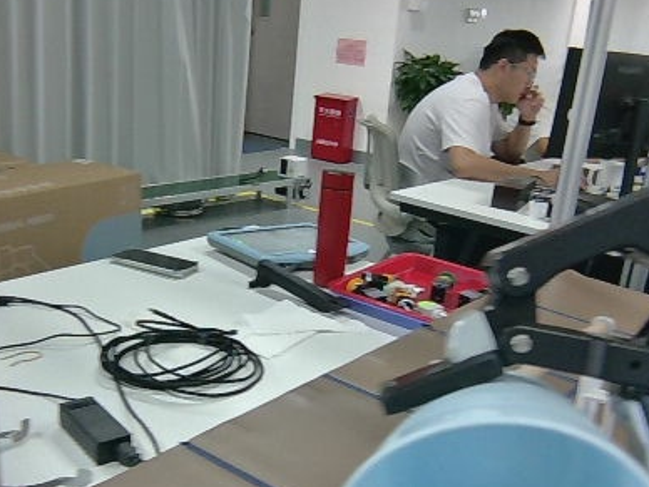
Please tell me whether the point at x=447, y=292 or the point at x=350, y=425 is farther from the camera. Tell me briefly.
The point at x=447, y=292 is more distant.
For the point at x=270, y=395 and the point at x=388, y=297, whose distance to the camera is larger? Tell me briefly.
The point at x=388, y=297 is the more distant one.
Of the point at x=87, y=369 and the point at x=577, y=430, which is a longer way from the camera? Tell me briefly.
That's the point at x=87, y=369.
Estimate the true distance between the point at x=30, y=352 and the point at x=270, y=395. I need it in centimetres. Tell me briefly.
Approximately 35.1 cm.
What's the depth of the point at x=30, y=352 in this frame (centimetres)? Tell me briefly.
Somewhere near 108.0 cm.
